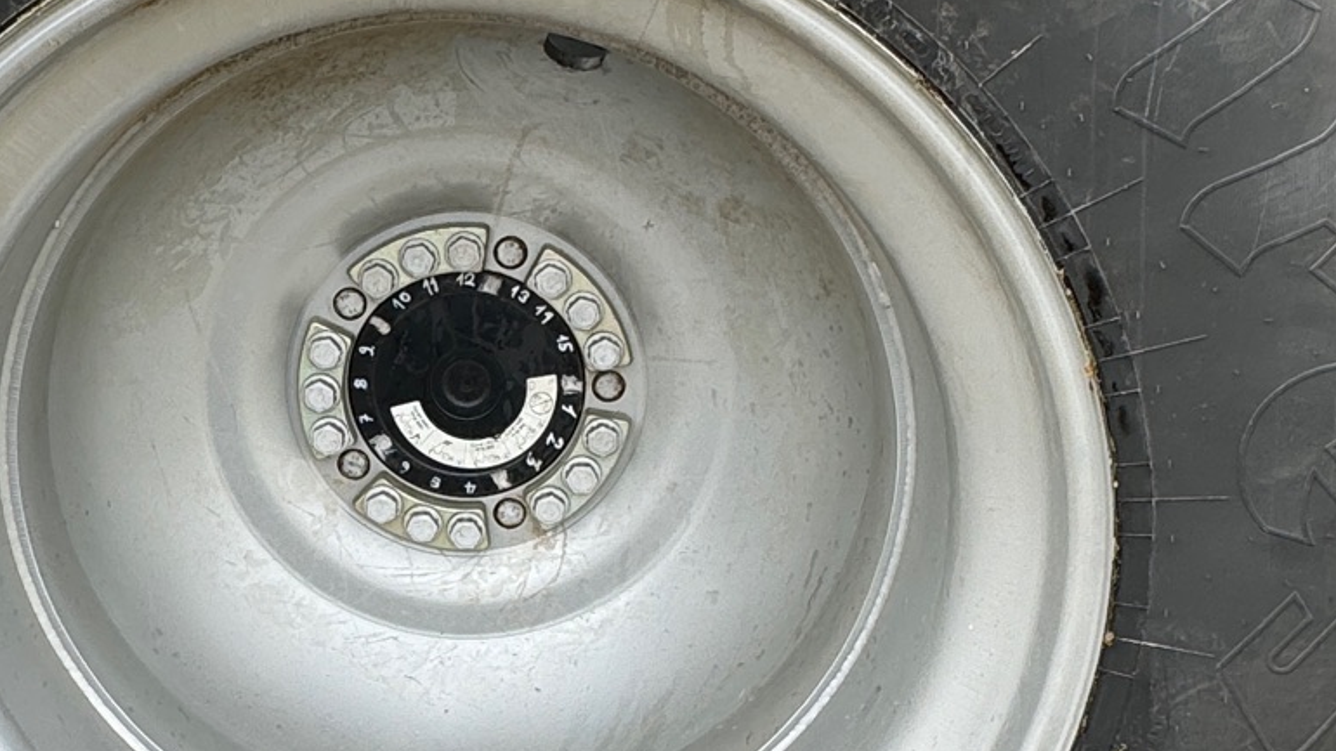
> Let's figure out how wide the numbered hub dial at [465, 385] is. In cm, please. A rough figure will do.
Approximately 31 cm.
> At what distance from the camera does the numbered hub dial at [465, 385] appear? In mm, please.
Roughly 2284 mm from the viewpoint.
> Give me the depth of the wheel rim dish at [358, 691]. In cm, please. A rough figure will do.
Roughly 231 cm.
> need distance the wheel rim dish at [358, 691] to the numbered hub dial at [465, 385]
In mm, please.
About 308 mm, straight-line.
